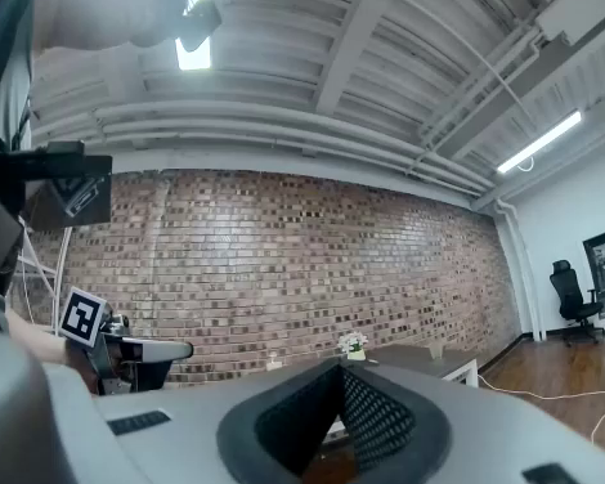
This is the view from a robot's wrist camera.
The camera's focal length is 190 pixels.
> Distance of pixel (462, 277) from the lens (m)? Return JSON.
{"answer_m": 1.89}
> Distance of pixel (487, 211) from the lens (m)? Return JSON.
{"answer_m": 2.55}
> Distance of pixel (501, 305) from the lens (m)? Return JSON.
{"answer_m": 1.91}
> Distance of pixel (435, 207) from the lens (m)? Return JSON.
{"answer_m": 2.21}
> Distance of pixel (353, 335) from the lens (m)? Return JSON.
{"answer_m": 1.15}
> Distance of pixel (362, 224) from the lens (m)? Return JSON.
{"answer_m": 1.81}
> Let me know the depth of pixel (509, 308). (in m) Return JSON.
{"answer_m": 1.93}
> From pixel (353, 335), how far is pixel (487, 211) (m)? Return JSON.
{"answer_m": 3.49}
